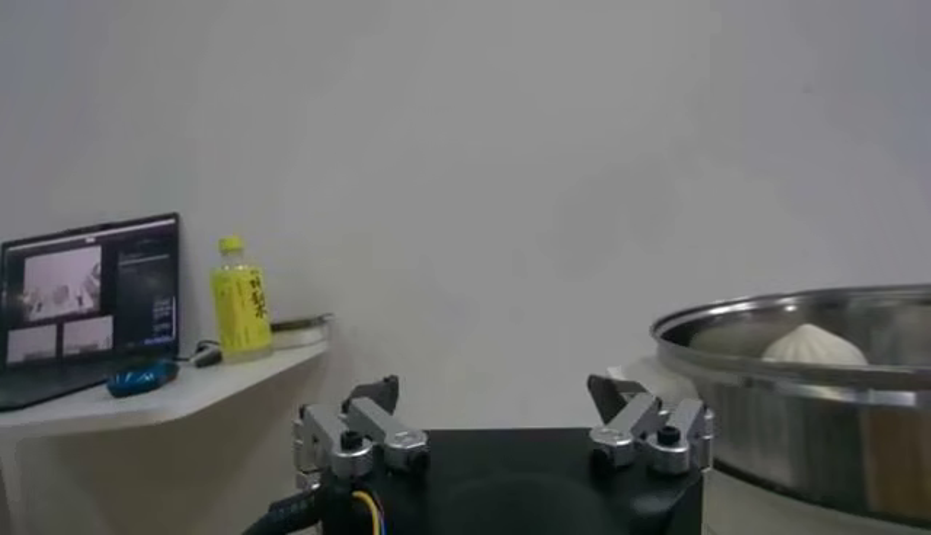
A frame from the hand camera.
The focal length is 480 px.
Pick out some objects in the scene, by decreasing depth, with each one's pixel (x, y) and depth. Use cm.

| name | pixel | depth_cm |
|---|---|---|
| black laptop | [82, 307] | 81.5 |
| yellow plastic bottle | [245, 333] | 63.3 |
| blue computer mouse | [141, 380] | 53.6 |
| white steamed bun | [809, 343] | 39.3 |
| stainless steel steamer pot | [857, 441] | 22.4 |

